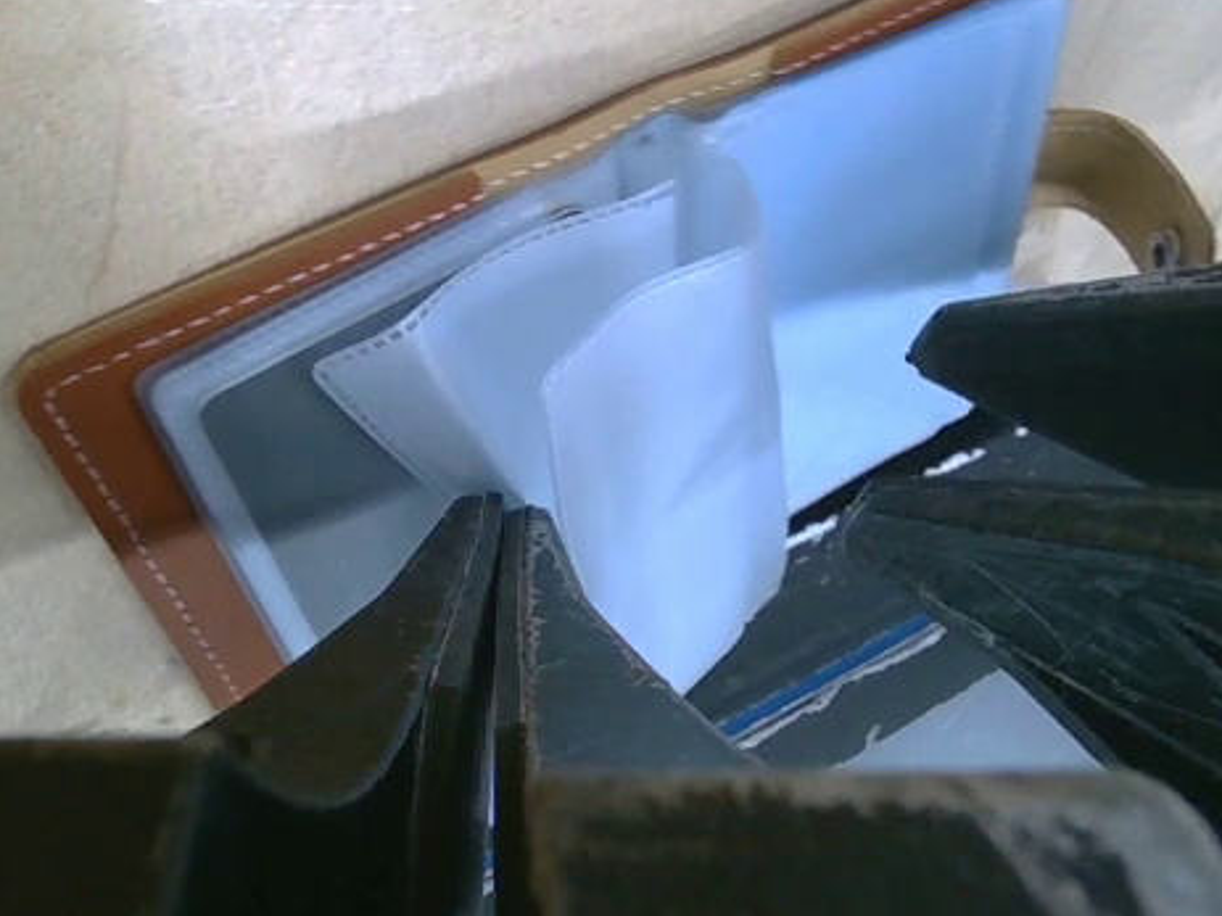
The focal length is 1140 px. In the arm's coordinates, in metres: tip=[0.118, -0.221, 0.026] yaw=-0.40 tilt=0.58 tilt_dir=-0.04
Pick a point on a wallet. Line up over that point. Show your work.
Wallet: at (597, 328)
Spot straight below the gripper: (476, 489)
Offset right in the image ≈ 0.018 m
Offset up in the image ≈ 0.022 m
Image right, in the arm's axes = (cos(yaw), sin(yaw)) = (cos(-0.40), sin(-0.40)) = (0.921, -0.389)
Image up, in the arm's axes = (-sin(yaw), cos(yaw)) = (0.389, 0.921)
Move = offset right × image right + offset up × image up = 0.018 × (0.921, -0.389) + 0.022 × (0.389, 0.921) = (0.025, 0.013) m
New position = tip + move = (0.118, -0.221) + (0.025, 0.013) = (0.143, -0.208) m
Length of the move = √(0.025² + 0.013²) = 0.028 m
Lined up before the move (within 0.02 m)? 0.028 ≥ 0.02, so no
